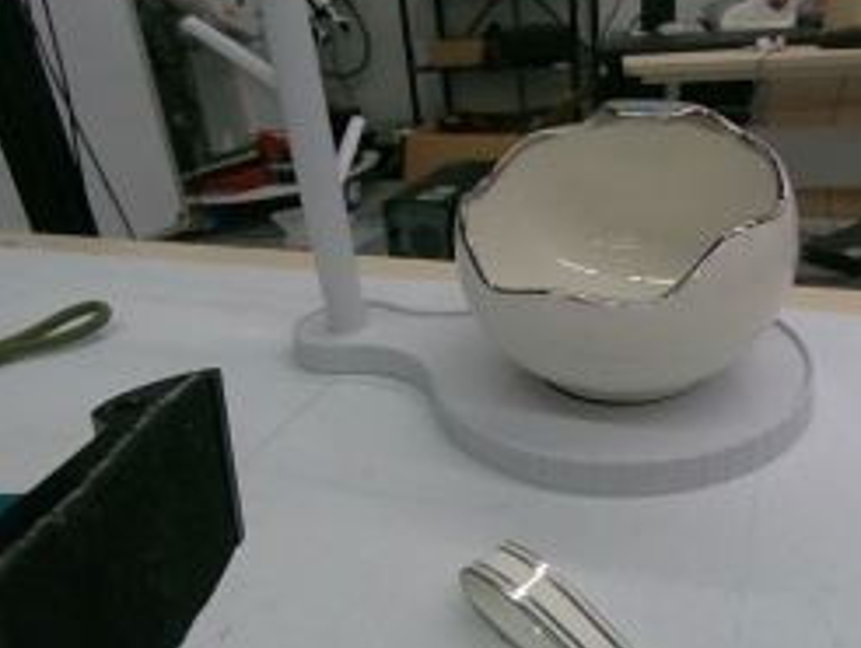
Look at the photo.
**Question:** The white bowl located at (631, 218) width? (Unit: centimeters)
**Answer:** 12.8

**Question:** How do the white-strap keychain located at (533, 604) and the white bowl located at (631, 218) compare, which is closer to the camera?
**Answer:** white-strap keychain

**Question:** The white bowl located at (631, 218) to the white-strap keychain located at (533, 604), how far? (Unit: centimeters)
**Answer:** 19.9

